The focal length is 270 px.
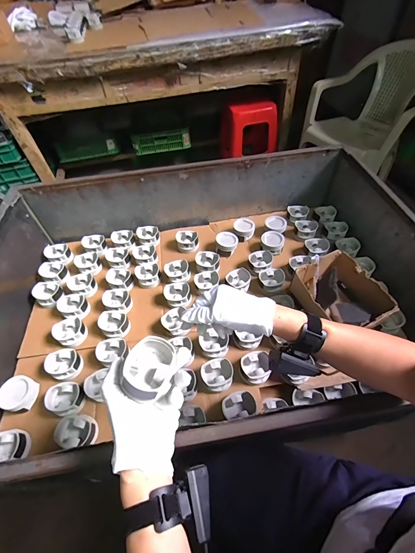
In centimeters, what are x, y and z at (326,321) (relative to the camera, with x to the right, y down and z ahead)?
(17.3, 6.5, 39.7)

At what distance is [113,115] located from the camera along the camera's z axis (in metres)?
1.974

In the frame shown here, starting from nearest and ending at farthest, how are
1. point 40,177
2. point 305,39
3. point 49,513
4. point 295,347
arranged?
point 295,347, point 49,513, point 305,39, point 40,177

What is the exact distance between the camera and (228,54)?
4.195ft

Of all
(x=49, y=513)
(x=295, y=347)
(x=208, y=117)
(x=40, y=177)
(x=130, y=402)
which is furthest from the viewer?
(x=208, y=117)

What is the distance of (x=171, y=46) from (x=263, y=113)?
2.011 feet

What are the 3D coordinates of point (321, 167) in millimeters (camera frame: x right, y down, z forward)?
(390, -370, 926)

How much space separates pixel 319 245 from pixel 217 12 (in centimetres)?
141.1

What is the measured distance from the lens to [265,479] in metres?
0.436

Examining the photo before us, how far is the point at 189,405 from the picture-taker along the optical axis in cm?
62.9

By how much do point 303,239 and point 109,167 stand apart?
5.745ft

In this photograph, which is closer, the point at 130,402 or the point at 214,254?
the point at 130,402

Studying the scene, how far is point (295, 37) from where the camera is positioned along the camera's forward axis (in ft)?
4.151

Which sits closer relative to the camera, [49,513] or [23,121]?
[49,513]

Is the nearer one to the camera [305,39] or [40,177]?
[305,39]

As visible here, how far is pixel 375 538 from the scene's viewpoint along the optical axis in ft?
1.076

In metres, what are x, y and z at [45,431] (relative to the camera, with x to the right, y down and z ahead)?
(-0.390, 0.374, 0.655)

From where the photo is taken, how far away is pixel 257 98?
155.9 centimetres

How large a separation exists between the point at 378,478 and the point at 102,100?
5.593 ft

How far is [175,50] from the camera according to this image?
1.216m

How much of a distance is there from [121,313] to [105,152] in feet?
4.819

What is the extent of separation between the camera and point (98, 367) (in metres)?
0.720

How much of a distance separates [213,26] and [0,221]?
146.3 cm
